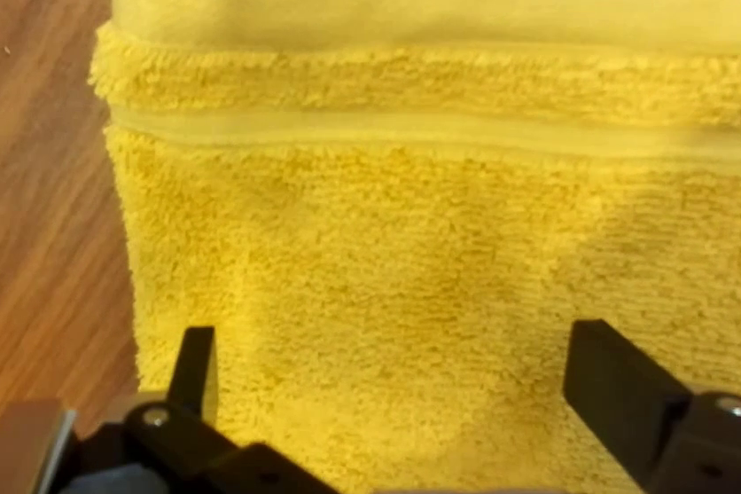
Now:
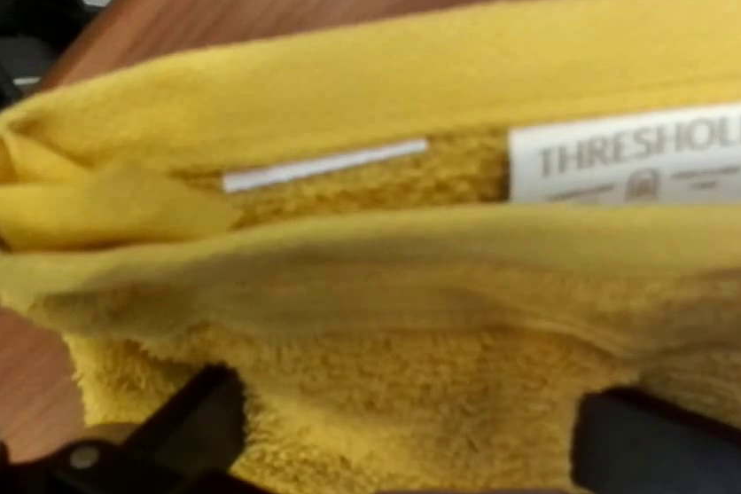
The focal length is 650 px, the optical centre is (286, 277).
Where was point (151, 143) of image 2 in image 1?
out of view
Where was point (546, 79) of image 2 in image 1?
out of view
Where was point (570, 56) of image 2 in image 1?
out of view
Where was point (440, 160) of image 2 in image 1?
out of view
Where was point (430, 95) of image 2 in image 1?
out of view
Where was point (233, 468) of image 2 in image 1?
on the gripper
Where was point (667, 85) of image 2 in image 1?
out of view
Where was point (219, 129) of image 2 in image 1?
out of view
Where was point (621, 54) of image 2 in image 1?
out of view
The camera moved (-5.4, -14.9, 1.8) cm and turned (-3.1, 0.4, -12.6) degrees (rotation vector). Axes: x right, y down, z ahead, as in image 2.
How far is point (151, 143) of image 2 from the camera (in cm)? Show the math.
Same point in image 1: out of view, so can't triangulate
Depth ~ 12.7 cm
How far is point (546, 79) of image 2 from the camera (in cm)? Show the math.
Same point in image 1: out of view, so can't triangulate
Depth ~ 11.2 cm
